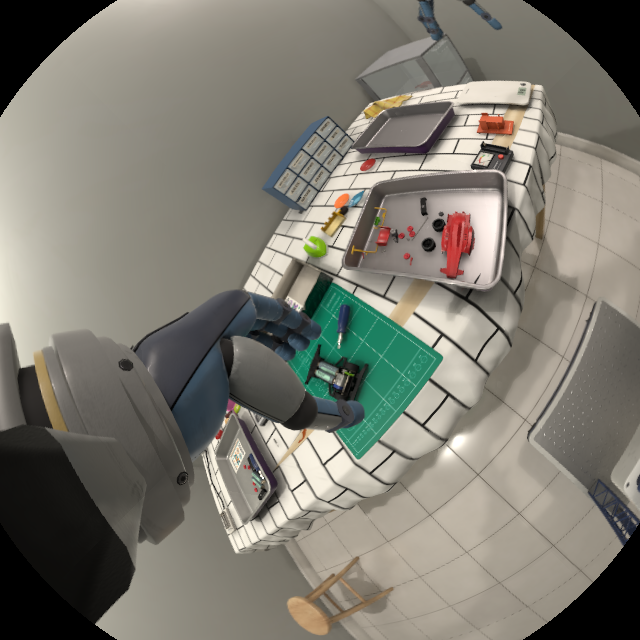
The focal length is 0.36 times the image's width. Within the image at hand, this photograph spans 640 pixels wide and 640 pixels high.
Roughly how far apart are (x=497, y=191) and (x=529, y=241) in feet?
0.345

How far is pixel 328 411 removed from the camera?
0.100 meters

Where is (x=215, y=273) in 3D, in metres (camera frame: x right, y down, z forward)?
(-0.419, -0.187, 0.839)

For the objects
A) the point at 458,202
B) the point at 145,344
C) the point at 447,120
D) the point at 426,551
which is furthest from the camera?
the point at 426,551

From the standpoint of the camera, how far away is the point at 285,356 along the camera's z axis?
0.178m

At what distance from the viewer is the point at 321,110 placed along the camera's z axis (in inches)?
26.80

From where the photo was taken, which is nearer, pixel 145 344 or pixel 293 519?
pixel 145 344

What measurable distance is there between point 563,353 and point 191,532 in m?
2.162

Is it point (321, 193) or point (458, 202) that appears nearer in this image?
point (458, 202)

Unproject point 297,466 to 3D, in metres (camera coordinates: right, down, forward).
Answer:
(-0.048, 0.311, 0.415)

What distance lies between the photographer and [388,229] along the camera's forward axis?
42.5 cm

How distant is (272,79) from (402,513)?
2.005 metres

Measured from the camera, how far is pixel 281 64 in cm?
48.6

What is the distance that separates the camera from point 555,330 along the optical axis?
0.588m

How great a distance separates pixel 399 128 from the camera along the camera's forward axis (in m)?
0.503

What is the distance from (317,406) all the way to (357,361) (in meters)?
0.312

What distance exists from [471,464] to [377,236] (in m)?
0.982

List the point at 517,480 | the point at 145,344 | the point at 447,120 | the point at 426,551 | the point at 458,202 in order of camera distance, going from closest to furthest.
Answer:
1. the point at 145,344
2. the point at 458,202
3. the point at 447,120
4. the point at 517,480
5. the point at 426,551

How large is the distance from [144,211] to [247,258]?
46.5 cm

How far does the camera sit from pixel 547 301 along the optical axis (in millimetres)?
637

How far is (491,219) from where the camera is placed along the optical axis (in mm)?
276

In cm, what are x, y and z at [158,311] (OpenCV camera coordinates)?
(-66.0, -3.5, 77.2)

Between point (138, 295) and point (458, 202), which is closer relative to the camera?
point (458, 202)
